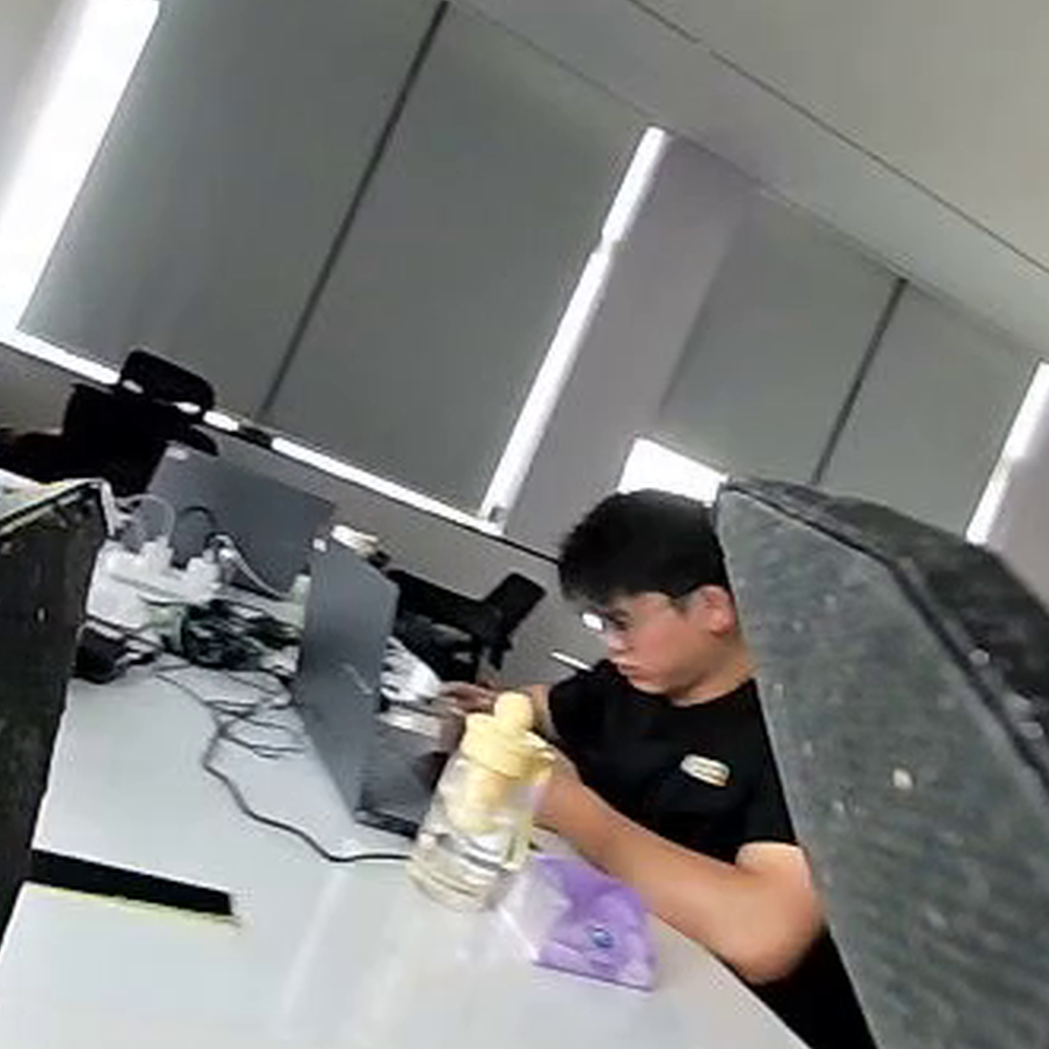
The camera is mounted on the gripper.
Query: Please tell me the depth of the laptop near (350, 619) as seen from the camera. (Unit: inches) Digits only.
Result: 40.2
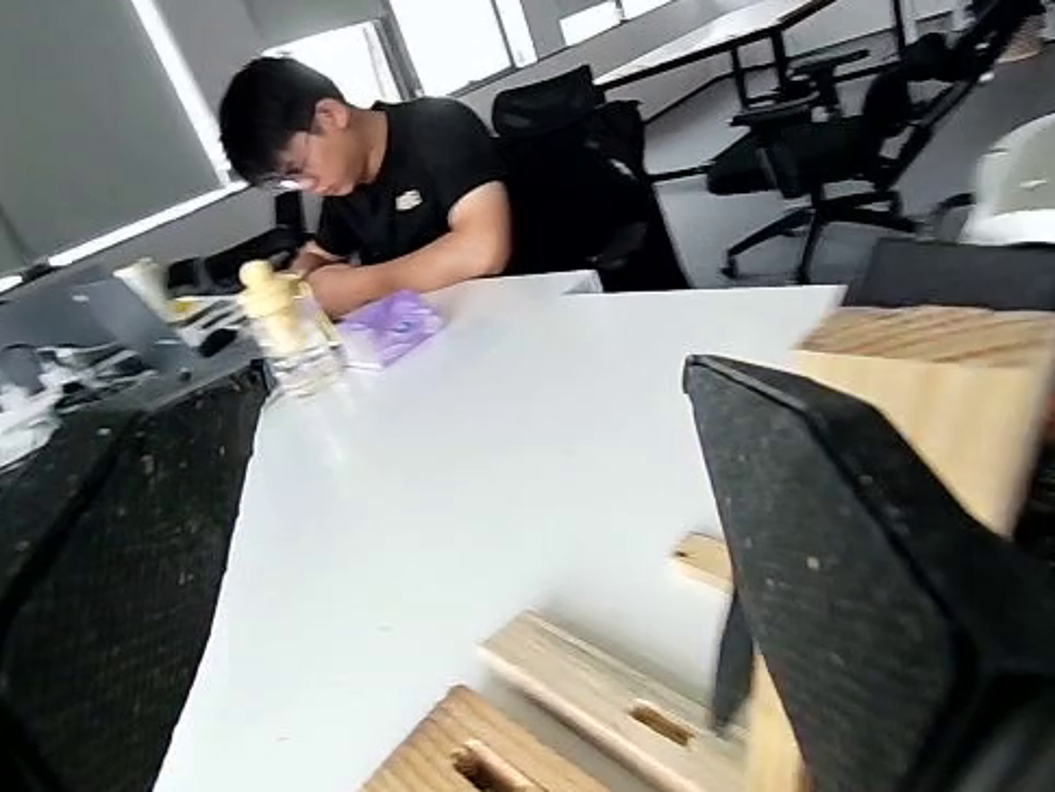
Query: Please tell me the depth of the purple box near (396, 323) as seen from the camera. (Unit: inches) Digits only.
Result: 34.8
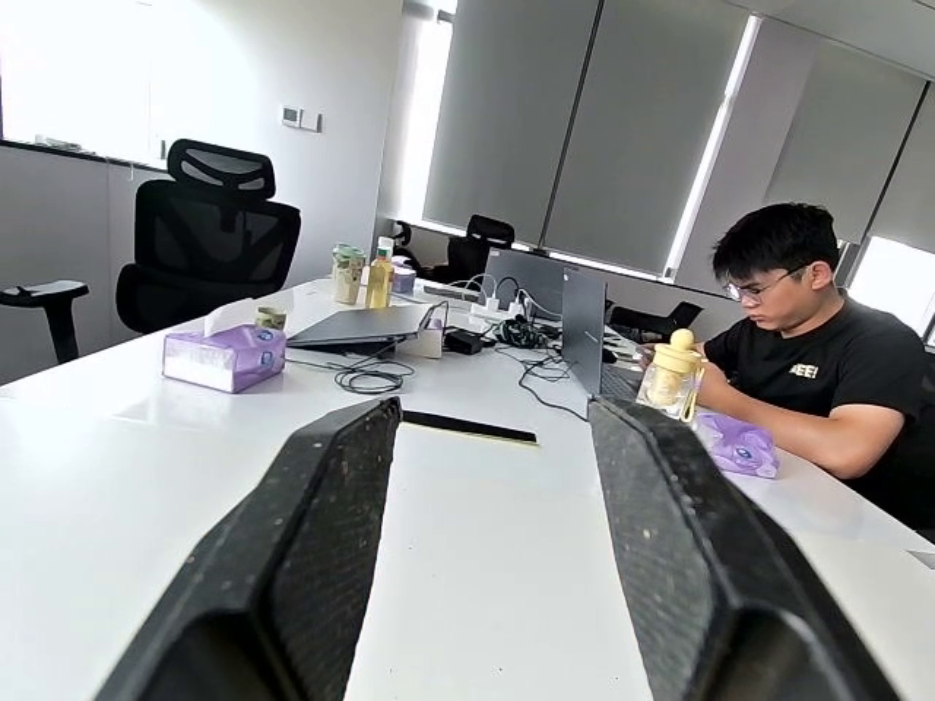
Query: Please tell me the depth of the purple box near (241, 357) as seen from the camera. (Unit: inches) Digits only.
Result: 22.0
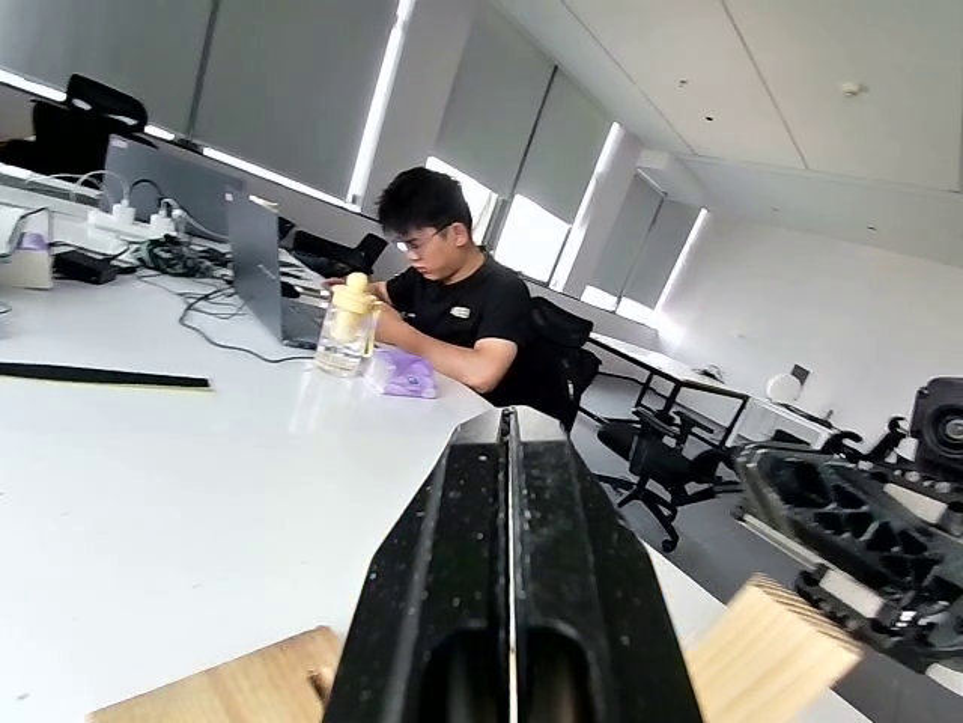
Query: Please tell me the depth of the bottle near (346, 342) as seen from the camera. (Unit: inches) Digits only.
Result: 31.2
